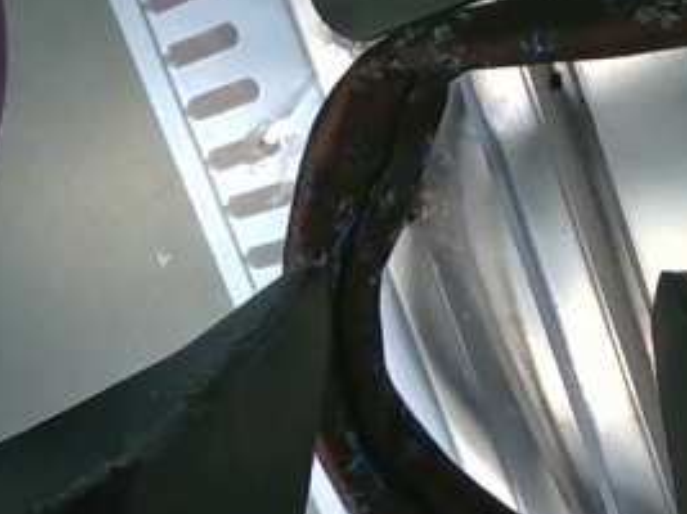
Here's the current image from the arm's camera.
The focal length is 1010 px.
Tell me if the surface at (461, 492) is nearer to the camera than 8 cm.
No
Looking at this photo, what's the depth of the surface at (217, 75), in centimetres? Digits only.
21.1
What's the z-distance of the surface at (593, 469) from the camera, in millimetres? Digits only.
190
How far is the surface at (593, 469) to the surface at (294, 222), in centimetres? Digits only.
7.4
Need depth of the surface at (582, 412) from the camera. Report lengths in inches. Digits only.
7.4
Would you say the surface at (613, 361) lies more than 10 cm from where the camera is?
Yes
